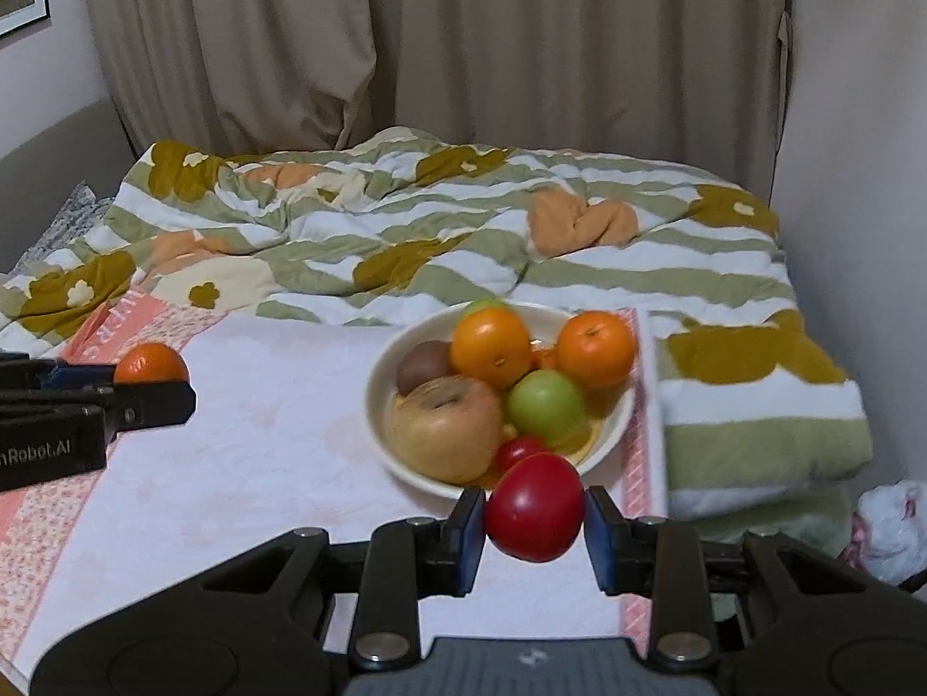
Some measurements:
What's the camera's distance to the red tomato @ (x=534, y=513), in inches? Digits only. 5.2
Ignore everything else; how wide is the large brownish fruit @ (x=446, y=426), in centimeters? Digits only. 7.7
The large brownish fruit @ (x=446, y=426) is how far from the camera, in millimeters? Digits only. 306
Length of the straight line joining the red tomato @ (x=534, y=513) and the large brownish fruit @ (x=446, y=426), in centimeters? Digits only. 18.1
